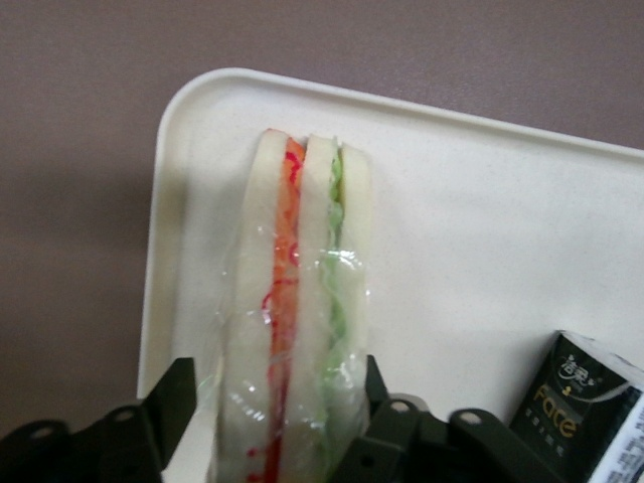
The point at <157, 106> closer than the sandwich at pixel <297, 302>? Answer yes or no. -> no
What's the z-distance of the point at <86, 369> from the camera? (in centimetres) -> 20.2 centimetres
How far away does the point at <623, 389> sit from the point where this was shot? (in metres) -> 0.160 metres
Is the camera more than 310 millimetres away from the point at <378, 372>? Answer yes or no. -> no
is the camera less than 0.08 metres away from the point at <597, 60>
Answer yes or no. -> no
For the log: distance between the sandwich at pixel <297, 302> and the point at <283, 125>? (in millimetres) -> 92 millimetres
